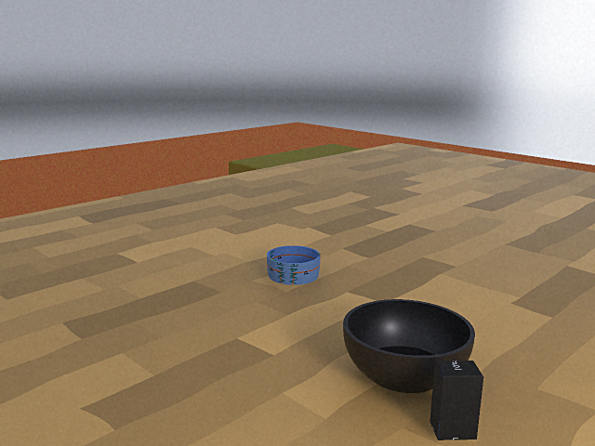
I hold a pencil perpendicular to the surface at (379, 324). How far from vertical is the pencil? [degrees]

68

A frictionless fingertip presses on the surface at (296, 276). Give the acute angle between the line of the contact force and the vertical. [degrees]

85

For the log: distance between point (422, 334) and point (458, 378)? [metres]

0.135

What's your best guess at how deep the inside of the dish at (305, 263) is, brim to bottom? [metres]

0.024

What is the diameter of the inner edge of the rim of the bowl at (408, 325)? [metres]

0.101

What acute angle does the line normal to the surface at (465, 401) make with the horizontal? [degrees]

0

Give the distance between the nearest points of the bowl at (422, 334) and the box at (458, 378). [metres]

0.018

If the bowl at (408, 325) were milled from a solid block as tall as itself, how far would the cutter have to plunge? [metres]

0.038

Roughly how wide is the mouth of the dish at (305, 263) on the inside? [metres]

0.059

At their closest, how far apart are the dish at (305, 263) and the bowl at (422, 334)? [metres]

0.156

